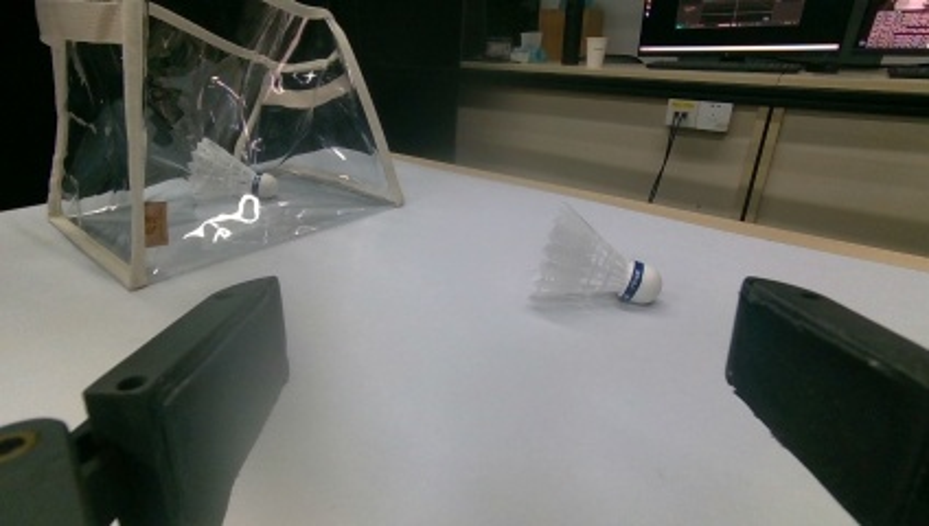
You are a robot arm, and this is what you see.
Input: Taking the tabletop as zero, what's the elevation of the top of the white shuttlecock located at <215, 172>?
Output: 7.9 centimeters
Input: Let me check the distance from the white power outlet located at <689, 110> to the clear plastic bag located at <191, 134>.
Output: 137.1 centimeters
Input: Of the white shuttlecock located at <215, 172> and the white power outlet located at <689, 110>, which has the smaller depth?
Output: the white shuttlecock
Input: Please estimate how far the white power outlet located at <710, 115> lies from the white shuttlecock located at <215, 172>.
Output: 135.9 centimeters
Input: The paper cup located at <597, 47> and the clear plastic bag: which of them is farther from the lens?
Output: the paper cup
